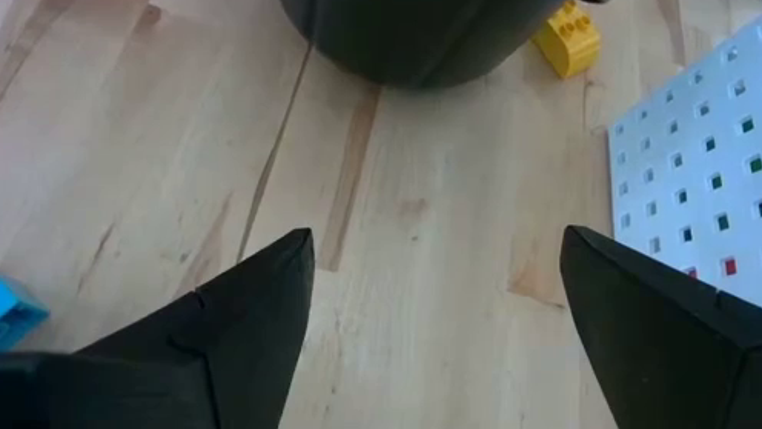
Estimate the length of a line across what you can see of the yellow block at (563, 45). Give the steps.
Actual span: about 3.7 cm
Opposite edges: (546, 58), (592, 24)
Apparent span = sqrt((592 - 546)^2 + (58 - 24)^2) = 57 px
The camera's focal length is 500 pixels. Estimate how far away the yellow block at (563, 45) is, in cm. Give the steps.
Distance = focal length * actual span / apparent span = 500 * 3.7 / 57 = 32.5 cm
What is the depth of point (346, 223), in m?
0.24
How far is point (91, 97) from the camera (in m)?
0.23
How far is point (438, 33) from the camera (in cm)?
22.0
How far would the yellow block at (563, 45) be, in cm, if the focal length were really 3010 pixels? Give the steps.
Distance = focal length * actual span / apparent span = 3010 * 3.7 / 57 = 195.4 cm
